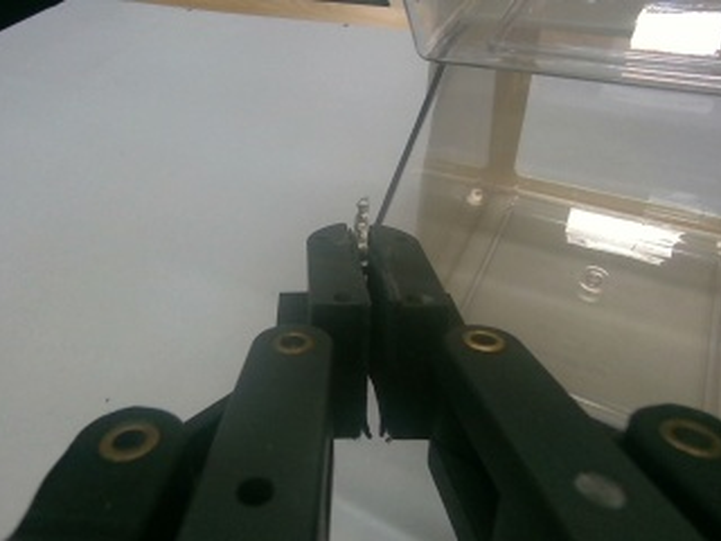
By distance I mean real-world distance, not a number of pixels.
How far from point <363, 179> is point <372, 476>? Round it. -> Best guess: 18 cm.
Point <372, 476> or point <248, 163>: which one is nearer the camera? -> Point <372, 476> is closer to the camera.
How far is point <476, 172> from point <285, 149>? Round it. -> My estimate is 13 cm.
Point <476, 172> closer than 16 cm to the lens? Write 1 for yes and 0 for no. -> 0
Does the camera see point <575, 348> at a greater distance than point <285, 149>? Write 1 for yes and 0 for no. -> 0
i need the depth for point <165, 170>
Round it. -> Around 32 cm.
what depth is point <363, 179> at
Round it. -> About 30 cm from the camera.
Point <248, 163> is how far from point <575, 348>? Round it. -> 22 cm or so.
